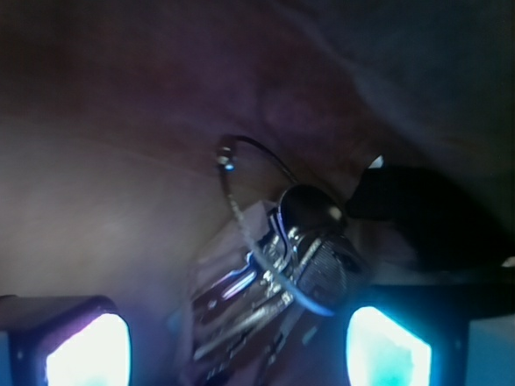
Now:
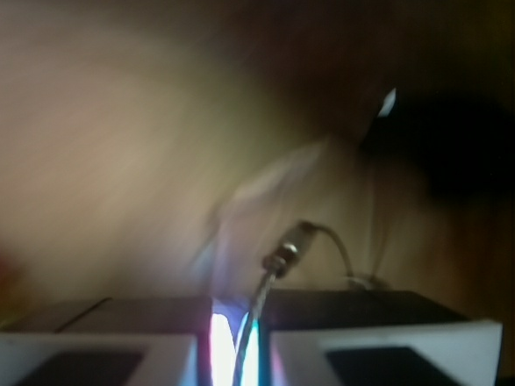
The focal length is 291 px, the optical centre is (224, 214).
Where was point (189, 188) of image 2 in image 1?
[159, 236]
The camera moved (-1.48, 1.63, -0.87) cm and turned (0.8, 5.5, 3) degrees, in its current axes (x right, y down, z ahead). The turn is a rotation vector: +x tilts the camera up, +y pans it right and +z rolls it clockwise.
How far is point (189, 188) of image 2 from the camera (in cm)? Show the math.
Same point in image 1: (159, 236)
Lens distortion: small
Corrected for the turn = (159, 236) rotated by (-0.8, -5.5, -3) degrees = (130, 245)
Shift in x = 130 - 189 = -59 px
Pixels from centre = 130 - 224 = -94 px
Depth = (focal length · move right - pixels from centre · move ahead) / shift = (291 · (-1.48) - (-94) · (-0.87)) / (-59) = (-430.68 - 81.78) / (-59) = -512.46 / (-59) = 8.7 cm
